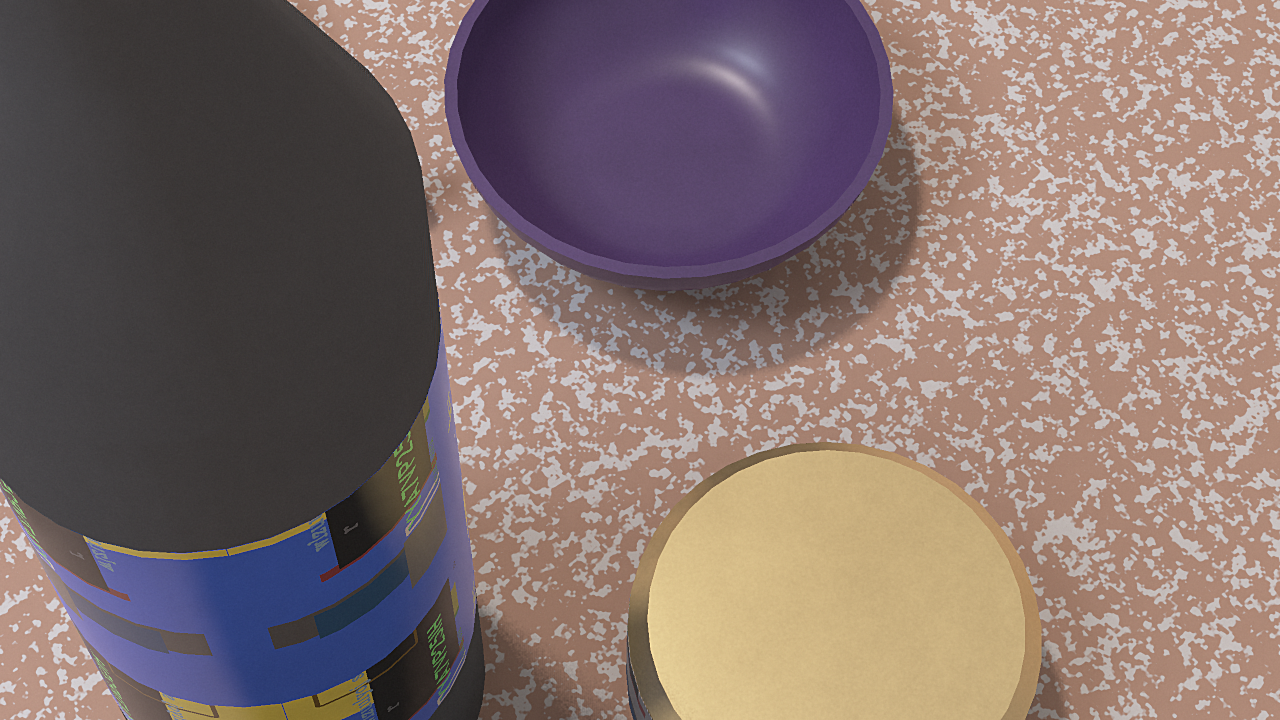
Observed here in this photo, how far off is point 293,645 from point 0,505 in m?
0.157

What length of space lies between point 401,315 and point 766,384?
0.693ft

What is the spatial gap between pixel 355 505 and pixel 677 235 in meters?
0.206

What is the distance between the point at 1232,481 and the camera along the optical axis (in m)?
0.513

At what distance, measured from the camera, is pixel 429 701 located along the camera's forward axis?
43.5 cm

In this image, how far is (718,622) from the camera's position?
457 mm

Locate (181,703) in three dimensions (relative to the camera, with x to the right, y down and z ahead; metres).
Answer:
(-0.081, 0.061, 0.398)

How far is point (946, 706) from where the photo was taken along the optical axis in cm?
44.9

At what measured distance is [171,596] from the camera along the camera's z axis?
1.156ft

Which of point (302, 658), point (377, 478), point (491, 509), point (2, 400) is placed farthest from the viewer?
point (491, 509)

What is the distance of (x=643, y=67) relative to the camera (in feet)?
1.846

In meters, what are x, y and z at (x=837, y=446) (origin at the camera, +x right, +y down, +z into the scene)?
(0.042, 0.018, 0.479)

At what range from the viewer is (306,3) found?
576 millimetres

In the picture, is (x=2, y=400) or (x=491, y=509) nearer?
(x=2, y=400)

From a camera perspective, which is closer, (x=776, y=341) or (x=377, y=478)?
(x=377, y=478)

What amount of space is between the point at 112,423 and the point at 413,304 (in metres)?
0.048

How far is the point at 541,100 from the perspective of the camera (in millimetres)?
553
